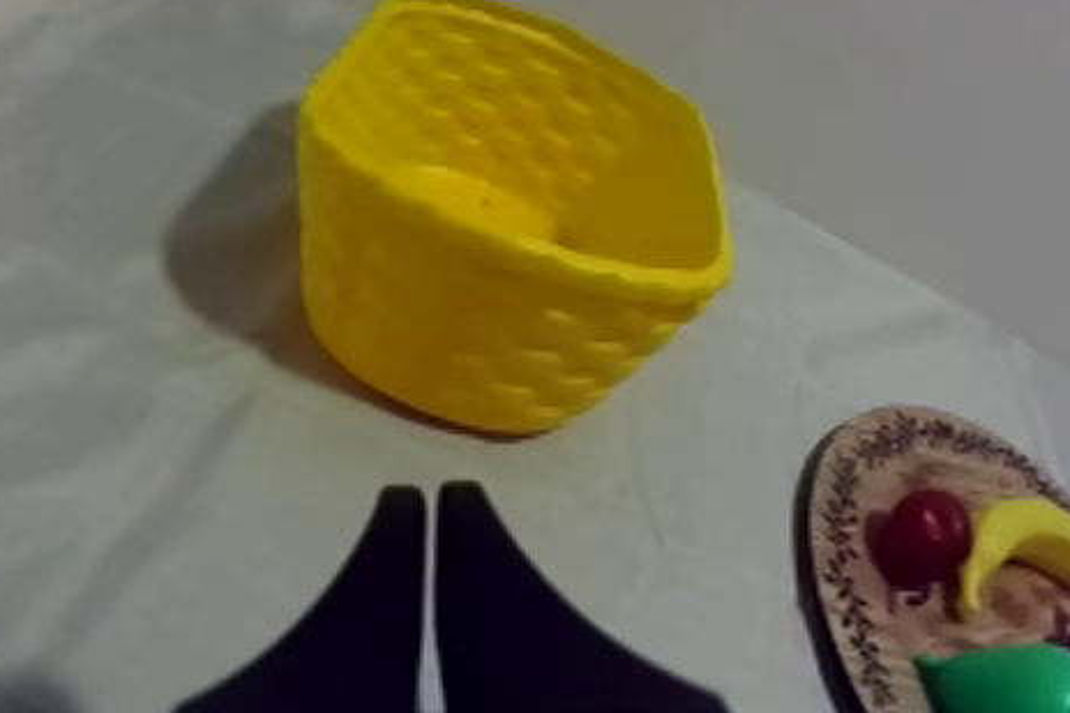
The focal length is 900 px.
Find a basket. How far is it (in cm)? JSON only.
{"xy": [520, 250], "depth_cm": 33.0}
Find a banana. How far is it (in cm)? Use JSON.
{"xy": [1031, 534], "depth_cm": 39.9}
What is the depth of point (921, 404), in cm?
49.0
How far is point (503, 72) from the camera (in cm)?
50.5
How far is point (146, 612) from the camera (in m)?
0.29
